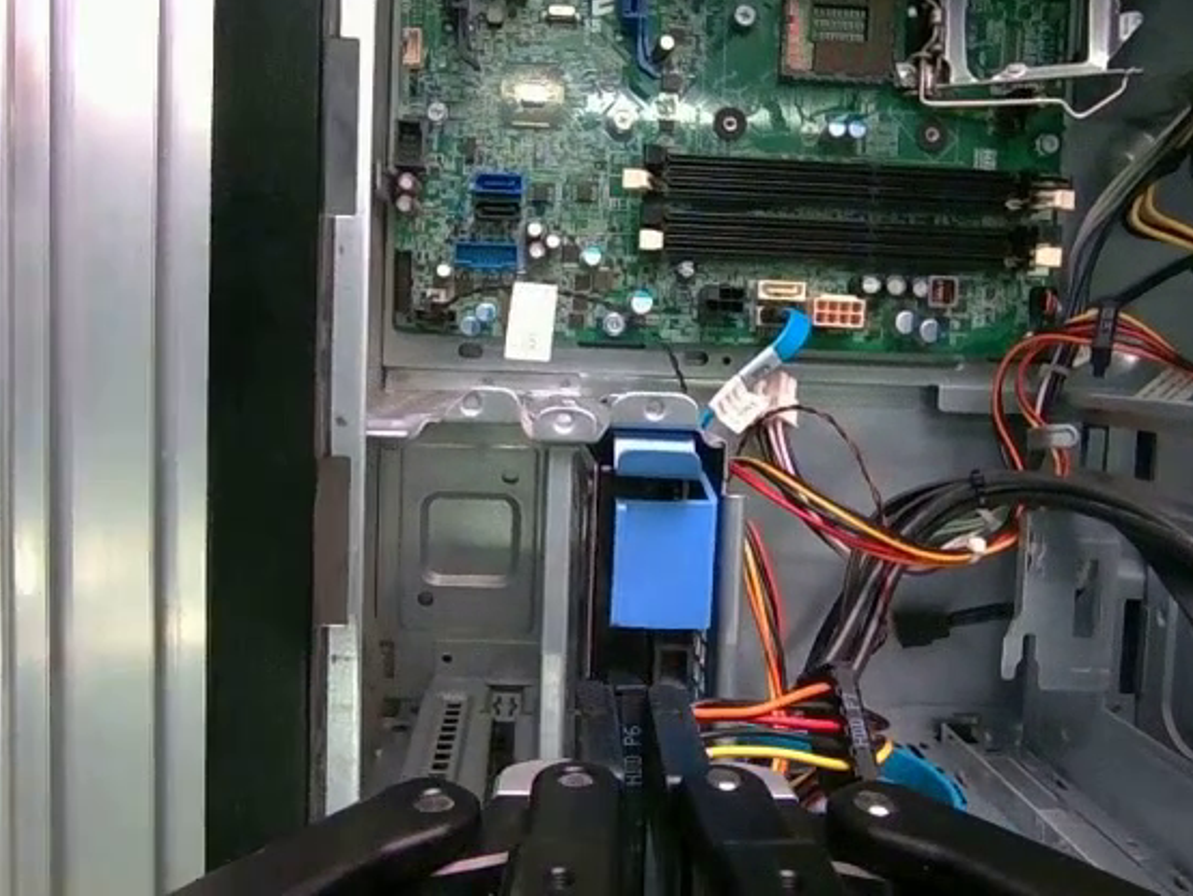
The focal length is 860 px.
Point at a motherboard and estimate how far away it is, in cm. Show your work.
Location: (664, 119)
Opposite edges: (395, 92), (1062, 112)
Apparent size = √((1062 − 395)² + (112 − 92)²) = 667 px
Physical size ≈ 24.8 cm
Depth = focal length × physical size ÷ apparent size = 860 × 24.8 ÷ 667 = 32.0 cm
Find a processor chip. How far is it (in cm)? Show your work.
Location: (840, 11)
Opposite edges: (784, 21), (894, 28)
Apparent size = √((894 − 784)² + (28 − 21)²) = 110 px
Physical size ≈ 4.1 cm
Depth = focal length × physical size ÷ apparent size = 860 × 4.1 ÷ 110 = 32.1 cm
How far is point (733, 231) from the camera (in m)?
0.310
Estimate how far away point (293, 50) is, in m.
0.152
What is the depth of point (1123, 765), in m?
0.280
